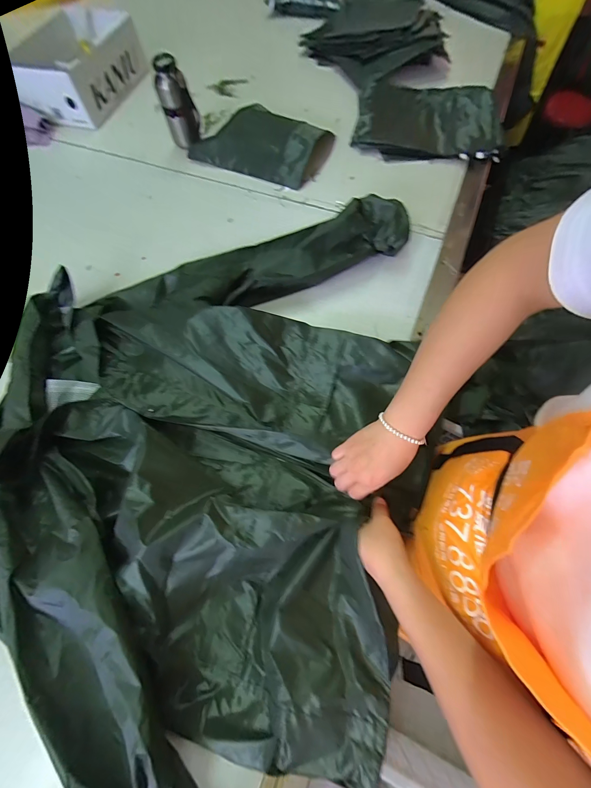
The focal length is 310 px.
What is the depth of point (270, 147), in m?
0.749
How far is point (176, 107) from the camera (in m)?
0.728
